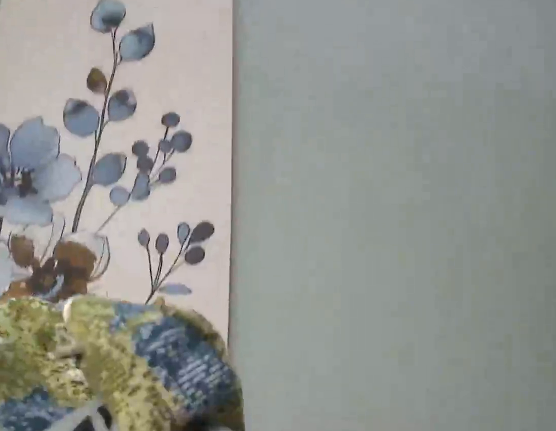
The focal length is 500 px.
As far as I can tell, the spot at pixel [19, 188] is 1039 mm from the camera.
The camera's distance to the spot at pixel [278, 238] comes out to 1095 mm.
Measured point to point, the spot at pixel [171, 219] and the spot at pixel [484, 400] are 744 mm apart.
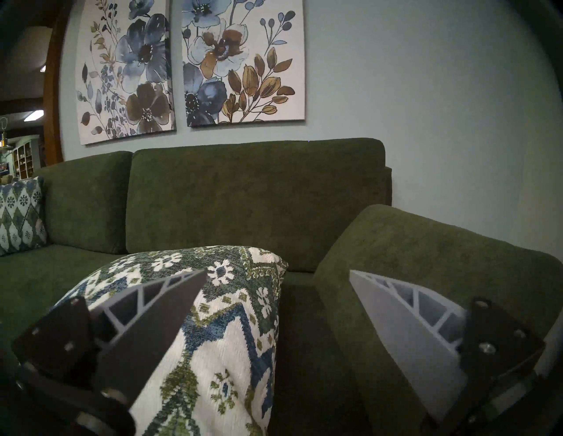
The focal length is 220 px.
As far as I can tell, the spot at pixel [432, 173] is 958 mm from the camera.
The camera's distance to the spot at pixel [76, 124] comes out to 1225 mm.
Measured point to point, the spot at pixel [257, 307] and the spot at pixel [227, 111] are 998 mm apart.
